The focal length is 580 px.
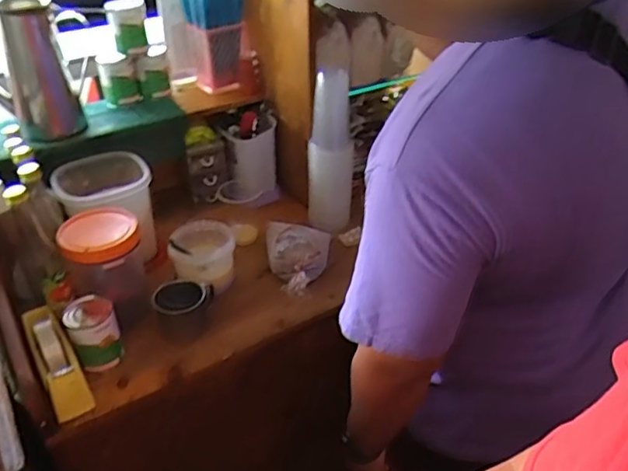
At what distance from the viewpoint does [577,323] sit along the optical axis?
762 millimetres

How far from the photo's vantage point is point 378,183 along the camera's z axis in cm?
60.6

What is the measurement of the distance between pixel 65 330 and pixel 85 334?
35 millimetres

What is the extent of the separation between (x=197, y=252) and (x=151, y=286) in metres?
0.108

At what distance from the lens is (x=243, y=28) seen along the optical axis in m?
1.320

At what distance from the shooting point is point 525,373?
776mm

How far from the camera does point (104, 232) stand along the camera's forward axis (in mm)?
946

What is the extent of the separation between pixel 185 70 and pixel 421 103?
1012mm

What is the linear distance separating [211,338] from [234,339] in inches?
1.55

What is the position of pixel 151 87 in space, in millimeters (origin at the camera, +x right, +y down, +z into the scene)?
(-368, -336, 1309)

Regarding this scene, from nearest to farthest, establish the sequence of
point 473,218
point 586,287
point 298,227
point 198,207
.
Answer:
1. point 473,218
2. point 586,287
3. point 298,227
4. point 198,207

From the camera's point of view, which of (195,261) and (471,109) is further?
(195,261)

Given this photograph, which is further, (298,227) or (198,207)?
(198,207)

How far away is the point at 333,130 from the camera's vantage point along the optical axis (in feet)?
3.802

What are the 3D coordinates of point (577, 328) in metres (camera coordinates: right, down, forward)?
(0.350, 0.123, 0.765)

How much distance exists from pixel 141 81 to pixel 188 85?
0.375 feet

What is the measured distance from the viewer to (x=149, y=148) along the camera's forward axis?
123.9 cm

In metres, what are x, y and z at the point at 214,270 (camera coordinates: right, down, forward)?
(-0.184, 0.065, 1.063)

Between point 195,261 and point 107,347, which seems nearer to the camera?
point 107,347

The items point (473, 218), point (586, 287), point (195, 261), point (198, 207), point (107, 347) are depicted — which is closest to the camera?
point (473, 218)

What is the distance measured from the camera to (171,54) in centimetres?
141.3

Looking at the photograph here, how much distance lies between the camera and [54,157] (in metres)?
1.110

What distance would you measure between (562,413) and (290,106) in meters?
0.809
